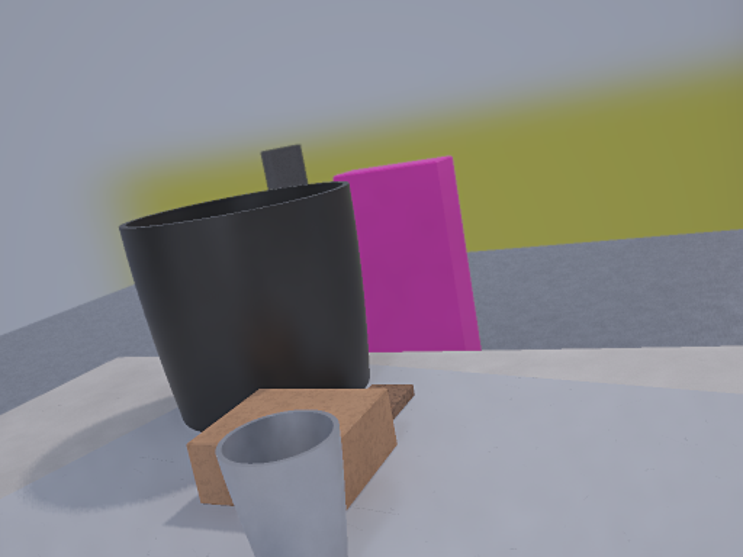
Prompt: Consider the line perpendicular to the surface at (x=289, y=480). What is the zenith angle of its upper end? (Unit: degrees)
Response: 85

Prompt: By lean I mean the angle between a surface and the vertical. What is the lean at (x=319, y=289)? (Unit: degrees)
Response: 3

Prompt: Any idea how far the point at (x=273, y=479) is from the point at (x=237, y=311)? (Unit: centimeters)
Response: 17

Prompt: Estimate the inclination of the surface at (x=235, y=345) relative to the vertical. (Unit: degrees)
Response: 5

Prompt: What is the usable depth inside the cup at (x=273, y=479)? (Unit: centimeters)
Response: 6

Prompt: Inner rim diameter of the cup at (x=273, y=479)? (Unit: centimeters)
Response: 4

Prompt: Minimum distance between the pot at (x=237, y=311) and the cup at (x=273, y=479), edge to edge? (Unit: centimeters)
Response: 12

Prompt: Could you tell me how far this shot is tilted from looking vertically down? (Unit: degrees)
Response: 78

